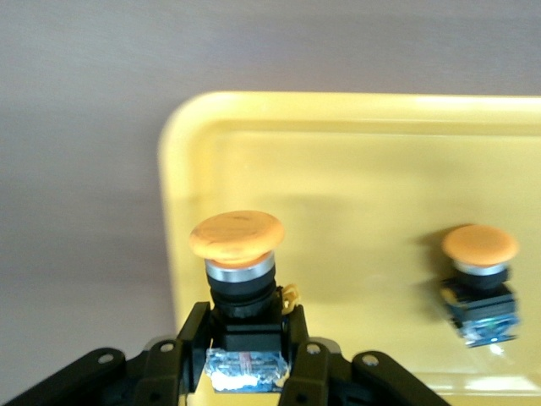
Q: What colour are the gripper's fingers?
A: The gripper's fingers are black.
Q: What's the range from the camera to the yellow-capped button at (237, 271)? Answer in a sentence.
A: The photo places the yellow-capped button at (237, 271) at a depth of 13.3 cm.
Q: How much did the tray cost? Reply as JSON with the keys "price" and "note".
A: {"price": null, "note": "The photo doesn't show what the tray cost, so I can't tell."}
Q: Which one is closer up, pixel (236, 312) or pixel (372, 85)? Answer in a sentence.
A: Weighing pixel (236, 312) against pixel (372, 85) for camera distance, the nearer is pixel (236, 312).
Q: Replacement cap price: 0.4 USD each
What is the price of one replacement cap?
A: One replacement cap costs 0.4 USD.
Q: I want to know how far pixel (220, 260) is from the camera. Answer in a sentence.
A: The estimated depth of pixel (220, 260) from the camera is 13.3 cm.
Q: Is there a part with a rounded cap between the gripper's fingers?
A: Yes, there is.
